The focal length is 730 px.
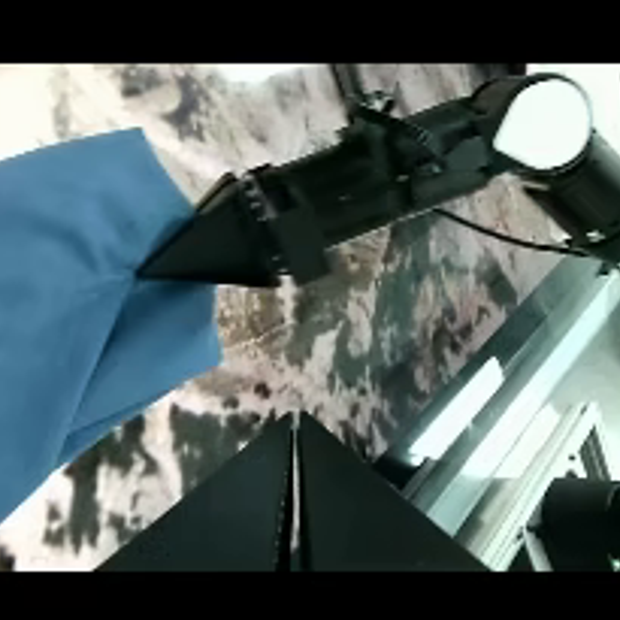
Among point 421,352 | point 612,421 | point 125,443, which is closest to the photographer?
point 125,443

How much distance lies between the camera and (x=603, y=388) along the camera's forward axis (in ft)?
3.209

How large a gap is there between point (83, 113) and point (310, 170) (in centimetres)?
16.6

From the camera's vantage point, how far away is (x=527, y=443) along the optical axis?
0.829 metres

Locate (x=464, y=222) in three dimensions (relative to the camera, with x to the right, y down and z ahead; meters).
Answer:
(0.157, -0.089, 0.747)

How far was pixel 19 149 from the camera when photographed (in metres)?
0.414

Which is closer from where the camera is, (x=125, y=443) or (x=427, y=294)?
(x=125, y=443)

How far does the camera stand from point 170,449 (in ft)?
1.556

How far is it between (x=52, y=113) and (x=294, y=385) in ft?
0.865

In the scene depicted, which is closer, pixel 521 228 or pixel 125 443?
pixel 125 443

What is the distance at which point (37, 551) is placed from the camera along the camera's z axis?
15.76 inches

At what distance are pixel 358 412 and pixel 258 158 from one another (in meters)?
0.230

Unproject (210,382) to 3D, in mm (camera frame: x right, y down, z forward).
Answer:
(-69, 51, 503)

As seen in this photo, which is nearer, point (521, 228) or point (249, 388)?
point (249, 388)

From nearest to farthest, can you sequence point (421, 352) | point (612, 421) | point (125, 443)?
point (125, 443) < point (421, 352) < point (612, 421)

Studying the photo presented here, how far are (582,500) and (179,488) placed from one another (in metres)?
0.477

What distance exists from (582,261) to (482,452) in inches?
14.33

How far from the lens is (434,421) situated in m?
0.718

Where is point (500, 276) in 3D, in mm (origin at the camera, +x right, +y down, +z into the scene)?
(214, -37, 822)

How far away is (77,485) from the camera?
0.423m

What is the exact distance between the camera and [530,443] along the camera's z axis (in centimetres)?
83.5

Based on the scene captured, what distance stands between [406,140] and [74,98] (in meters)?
0.211

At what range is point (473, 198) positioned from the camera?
0.782m
